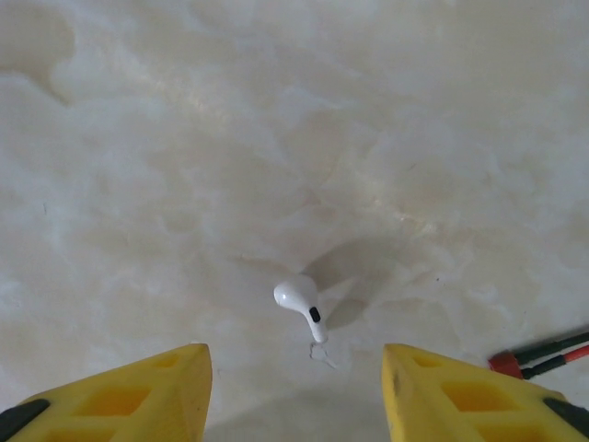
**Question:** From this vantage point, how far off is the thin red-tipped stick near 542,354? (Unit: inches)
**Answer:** 6.1 in

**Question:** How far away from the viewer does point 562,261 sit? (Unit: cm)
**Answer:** 15.0 cm

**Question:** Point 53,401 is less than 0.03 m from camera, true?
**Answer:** no

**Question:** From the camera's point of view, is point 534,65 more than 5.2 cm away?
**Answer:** yes

